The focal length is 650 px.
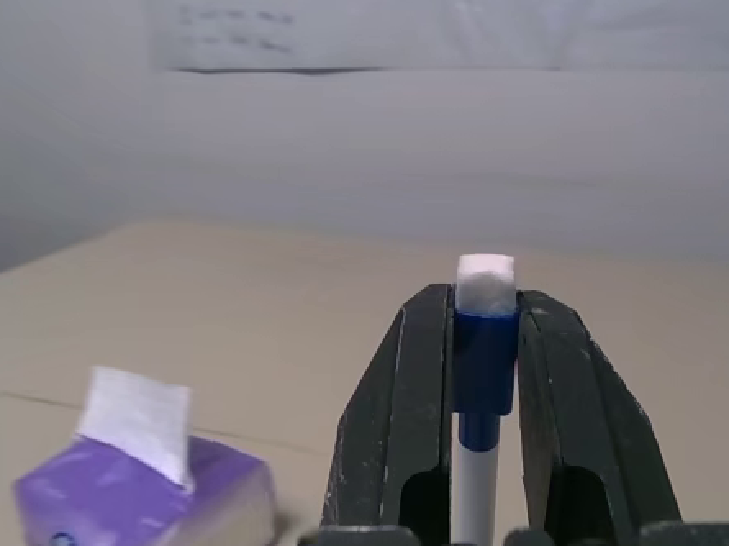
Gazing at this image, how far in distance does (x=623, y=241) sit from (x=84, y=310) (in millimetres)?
1027

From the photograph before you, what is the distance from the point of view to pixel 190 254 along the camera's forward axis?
3.532 feet

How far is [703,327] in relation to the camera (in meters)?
0.733

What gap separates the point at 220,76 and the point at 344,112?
0.319 metres

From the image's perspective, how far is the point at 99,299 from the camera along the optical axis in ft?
2.895

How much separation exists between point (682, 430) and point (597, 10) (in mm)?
957

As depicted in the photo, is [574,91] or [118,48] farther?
[118,48]

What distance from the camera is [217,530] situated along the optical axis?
15.00 inches

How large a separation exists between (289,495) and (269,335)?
29.8cm

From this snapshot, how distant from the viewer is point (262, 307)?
83.4 centimetres

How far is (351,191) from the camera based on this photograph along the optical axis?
1.504 m

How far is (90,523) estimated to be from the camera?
369 mm

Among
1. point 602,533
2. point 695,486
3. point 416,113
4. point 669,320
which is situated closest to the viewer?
point 602,533

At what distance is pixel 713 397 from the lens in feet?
1.888

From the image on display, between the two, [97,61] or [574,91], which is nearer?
[574,91]

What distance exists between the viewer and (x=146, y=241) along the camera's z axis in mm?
1168

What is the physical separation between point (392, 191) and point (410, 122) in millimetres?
161

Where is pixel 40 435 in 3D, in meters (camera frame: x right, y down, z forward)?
(-0.269, 0.135, 0.561)

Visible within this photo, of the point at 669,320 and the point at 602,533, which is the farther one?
the point at 669,320

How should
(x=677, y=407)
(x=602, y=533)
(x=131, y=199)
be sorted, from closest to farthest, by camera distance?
(x=602, y=533)
(x=677, y=407)
(x=131, y=199)

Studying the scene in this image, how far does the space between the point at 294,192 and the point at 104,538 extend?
4.067 ft

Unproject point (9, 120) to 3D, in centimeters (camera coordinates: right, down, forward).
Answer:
(-94.8, -40.9, 178.1)

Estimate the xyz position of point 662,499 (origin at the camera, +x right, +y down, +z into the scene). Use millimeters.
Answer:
(35, 27, 74)
